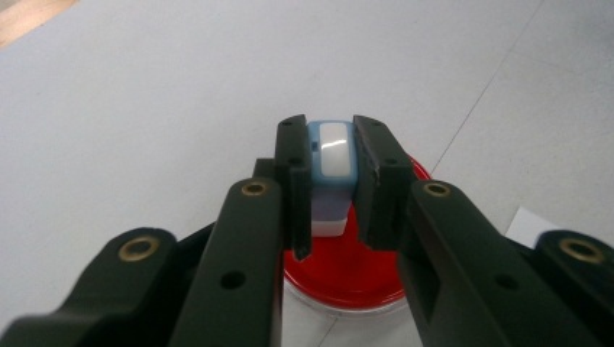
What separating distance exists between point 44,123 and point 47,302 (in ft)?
0.360

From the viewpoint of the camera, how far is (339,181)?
0.322 ft

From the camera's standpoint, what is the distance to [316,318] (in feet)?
0.412

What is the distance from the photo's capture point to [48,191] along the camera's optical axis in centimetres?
16.4

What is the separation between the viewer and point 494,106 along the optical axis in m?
0.168

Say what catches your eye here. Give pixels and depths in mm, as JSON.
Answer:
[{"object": "small blue-and-white stamp", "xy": [330, 169], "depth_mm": 99}]

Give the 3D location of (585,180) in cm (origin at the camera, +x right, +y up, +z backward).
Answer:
(12.9, -0.3, -14.5)

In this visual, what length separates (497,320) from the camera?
0.045 metres

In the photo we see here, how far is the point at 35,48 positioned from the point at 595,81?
0.356 meters

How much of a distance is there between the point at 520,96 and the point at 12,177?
0.281m

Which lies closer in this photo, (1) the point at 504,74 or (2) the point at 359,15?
(1) the point at 504,74

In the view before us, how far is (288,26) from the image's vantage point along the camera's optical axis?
213 millimetres

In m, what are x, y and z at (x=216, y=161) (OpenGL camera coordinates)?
(-0.048, 0.007, -0.165)

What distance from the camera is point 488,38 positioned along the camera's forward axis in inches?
7.63

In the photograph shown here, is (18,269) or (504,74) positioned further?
(504,74)

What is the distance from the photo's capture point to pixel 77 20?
233mm

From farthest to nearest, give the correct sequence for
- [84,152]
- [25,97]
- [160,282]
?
[25,97], [84,152], [160,282]

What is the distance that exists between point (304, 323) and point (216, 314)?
0.089 metres
